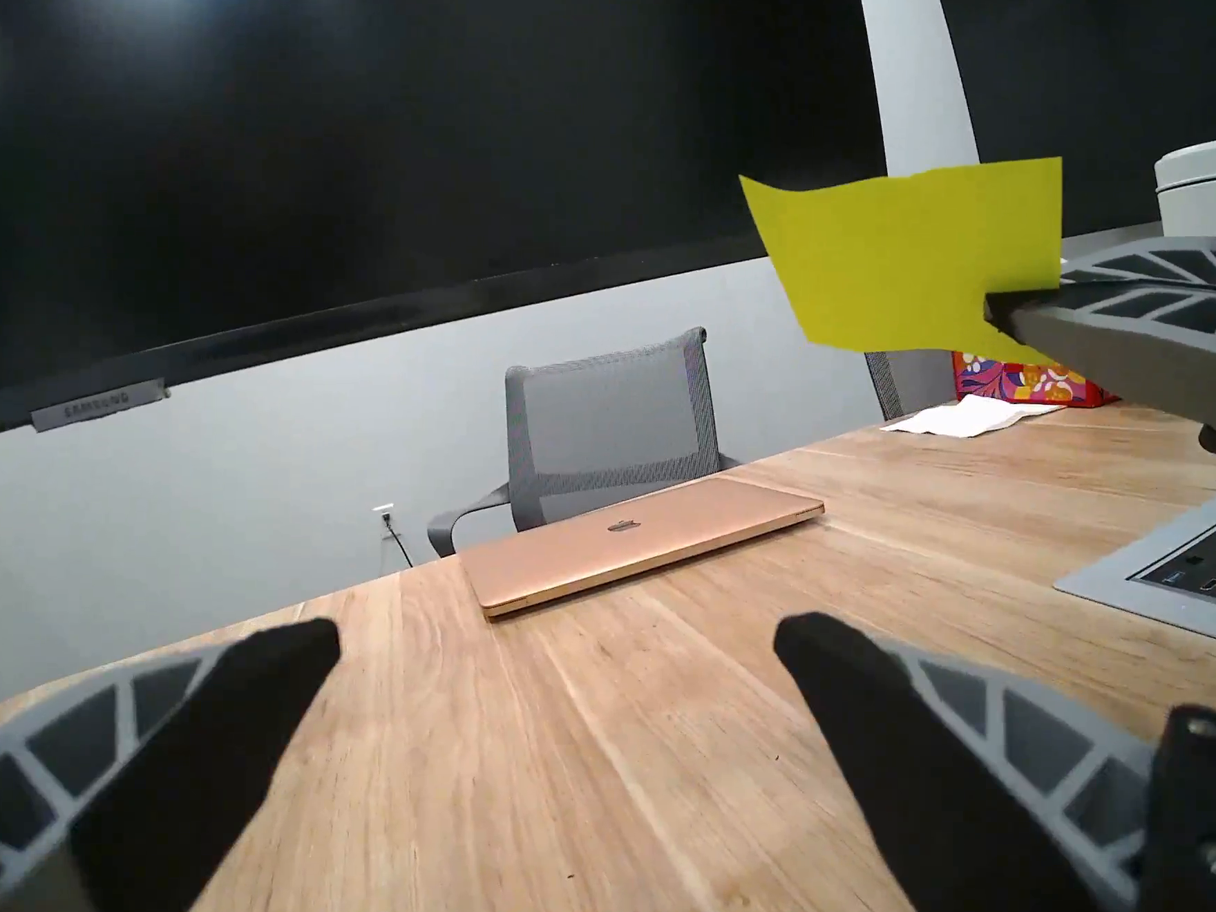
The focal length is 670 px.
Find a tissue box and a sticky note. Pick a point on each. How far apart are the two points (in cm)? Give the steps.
Tissue box: pixel (1023, 383), depth ≈ 81.3 cm
Sticky note: pixel (888, 260), depth ≈ 16.7 cm
Offset in the image plane ≈ 51.3 cm
Depth offset = 81.3 - 16.7 = 64.6 cm
Distance = √(offset in the image plane² + depth offset²) = √(51.3² + 64.6²) = 82.5 cm
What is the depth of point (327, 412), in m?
2.422
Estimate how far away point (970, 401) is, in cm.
87.5
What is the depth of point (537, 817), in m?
0.278
